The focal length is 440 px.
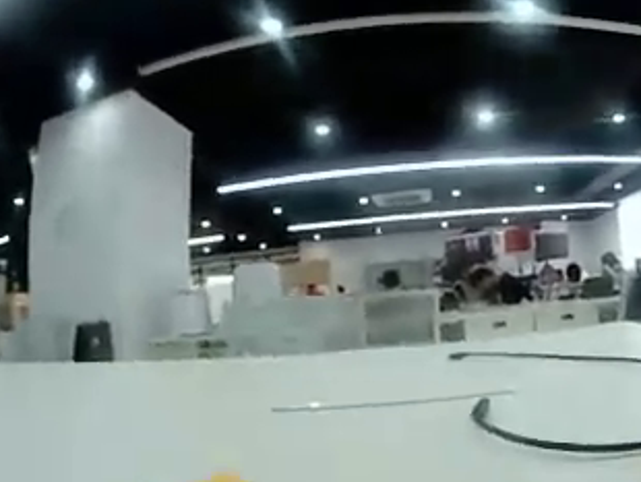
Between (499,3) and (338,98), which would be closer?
(499,3)

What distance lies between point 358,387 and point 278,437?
21.9cm

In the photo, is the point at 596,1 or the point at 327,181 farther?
the point at 327,181

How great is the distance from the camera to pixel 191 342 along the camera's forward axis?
8.440ft

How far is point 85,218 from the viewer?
2.769 metres

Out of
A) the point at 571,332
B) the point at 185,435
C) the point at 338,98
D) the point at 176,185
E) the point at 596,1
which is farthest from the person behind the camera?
the point at 338,98

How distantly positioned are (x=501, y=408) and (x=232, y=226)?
5.649 m

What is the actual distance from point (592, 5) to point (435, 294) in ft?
7.705

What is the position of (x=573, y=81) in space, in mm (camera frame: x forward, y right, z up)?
(3410, 2252, 1568)

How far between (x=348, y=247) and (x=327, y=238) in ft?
0.969

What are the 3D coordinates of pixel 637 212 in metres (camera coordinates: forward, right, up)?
(4.719, 4.157, 0.475)

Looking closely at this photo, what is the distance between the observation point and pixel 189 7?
2685mm

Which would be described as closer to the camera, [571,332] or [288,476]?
[288,476]

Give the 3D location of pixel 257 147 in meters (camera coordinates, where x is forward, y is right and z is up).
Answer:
(5.020, -0.767, 1.071)

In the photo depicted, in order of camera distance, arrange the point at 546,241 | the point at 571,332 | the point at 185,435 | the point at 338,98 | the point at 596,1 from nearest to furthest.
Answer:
the point at 185,435, the point at 571,332, the point at 596,1, the point at 338,98, the point at 546,241

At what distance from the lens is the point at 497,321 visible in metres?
2.212

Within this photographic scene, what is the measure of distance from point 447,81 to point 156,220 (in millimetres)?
2747

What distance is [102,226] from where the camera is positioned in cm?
273.3

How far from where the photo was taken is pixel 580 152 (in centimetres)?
479.0

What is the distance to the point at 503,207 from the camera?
16.490 feet

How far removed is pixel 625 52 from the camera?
9.250 ft

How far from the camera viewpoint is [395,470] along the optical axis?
27.7 centimetres

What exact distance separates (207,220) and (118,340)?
11.150ft
